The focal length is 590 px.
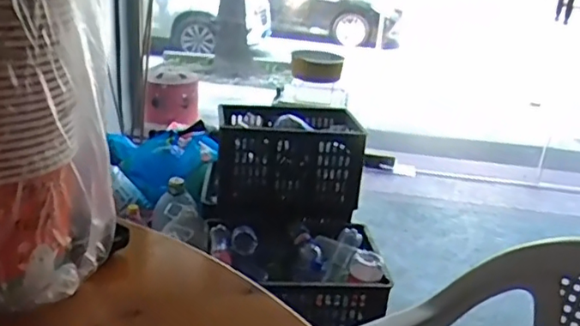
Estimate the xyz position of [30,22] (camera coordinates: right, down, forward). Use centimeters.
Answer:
(-20.8, -11.2, 47.4)

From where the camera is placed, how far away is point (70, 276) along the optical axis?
0.560 m

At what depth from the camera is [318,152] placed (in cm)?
173.4

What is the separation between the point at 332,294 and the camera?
1.534 m

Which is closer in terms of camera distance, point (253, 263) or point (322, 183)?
point (253, 263)

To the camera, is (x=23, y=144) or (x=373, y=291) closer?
(x=23, y=144)

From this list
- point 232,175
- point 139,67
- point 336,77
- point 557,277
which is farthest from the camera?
point 139,67

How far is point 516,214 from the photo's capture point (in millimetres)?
2755

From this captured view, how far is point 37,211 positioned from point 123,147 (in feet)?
6.561

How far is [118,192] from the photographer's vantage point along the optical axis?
6.677ft

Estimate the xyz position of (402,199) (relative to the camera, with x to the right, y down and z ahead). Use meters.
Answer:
(0.537, 0.173, 2.820)

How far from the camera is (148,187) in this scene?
2096 mm

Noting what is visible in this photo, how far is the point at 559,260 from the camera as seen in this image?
2.745 feet

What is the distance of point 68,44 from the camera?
48.9 centimetres

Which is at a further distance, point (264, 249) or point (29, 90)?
point (264, 249)

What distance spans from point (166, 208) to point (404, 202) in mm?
1368

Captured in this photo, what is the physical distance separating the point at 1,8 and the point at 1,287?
0.832 ft

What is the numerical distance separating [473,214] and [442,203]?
0.656ft

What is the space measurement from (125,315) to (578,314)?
611 millimetres

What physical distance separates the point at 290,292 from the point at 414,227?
1144 millimetres

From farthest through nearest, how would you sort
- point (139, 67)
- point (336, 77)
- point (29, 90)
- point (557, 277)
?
1. point (139, 67)
2. point (336, 77)
3. point (557, 277)
4. point (29, 90)

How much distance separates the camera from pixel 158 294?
2.005 ft

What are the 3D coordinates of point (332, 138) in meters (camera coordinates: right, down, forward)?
(0.128, -0.074, 1.783)
